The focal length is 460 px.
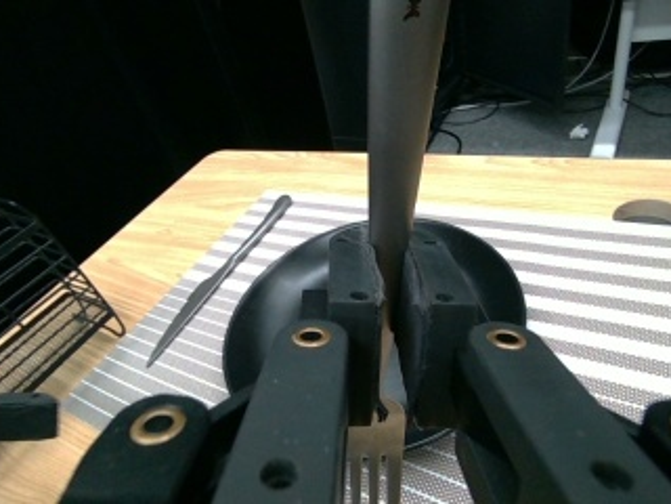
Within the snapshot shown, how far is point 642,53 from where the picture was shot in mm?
1713

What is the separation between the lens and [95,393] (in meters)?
0.372

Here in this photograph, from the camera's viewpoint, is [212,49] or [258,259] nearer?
[258,259]

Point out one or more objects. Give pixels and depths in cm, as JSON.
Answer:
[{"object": "round grommet", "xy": [651, 213], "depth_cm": 35.2}]

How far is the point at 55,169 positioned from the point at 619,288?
1229 mm

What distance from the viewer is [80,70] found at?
1141mm

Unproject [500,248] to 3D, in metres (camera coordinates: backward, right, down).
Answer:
(-0.367, 0.134, -0.003)

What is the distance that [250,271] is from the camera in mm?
437

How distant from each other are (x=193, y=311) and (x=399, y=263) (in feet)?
1.142

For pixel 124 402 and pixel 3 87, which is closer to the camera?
pixel 124 402

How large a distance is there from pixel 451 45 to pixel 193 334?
1831mm

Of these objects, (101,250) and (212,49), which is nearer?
(101,250)

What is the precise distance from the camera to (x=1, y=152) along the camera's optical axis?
1.027m

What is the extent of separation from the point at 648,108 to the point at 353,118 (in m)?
1.038

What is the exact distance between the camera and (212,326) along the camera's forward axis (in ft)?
1.290

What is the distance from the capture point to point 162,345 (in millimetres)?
391

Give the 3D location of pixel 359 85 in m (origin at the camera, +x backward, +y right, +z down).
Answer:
(-1.589, 0.085, -0.583)

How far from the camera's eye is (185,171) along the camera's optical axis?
4.751ft
